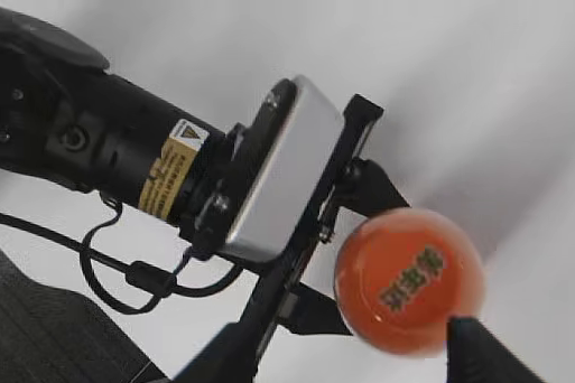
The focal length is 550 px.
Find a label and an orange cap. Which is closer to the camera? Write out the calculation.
Label: at (167, 174), depth ≈ 26.3 cm
Orange cap: at (409, 269), depth ≈ 16.0 cm
Compare the depths: 16.0 < 26.3
Closer to the camera: orange cap
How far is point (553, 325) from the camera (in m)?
0.38
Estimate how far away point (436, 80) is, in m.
0.40
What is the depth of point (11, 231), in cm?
43.6
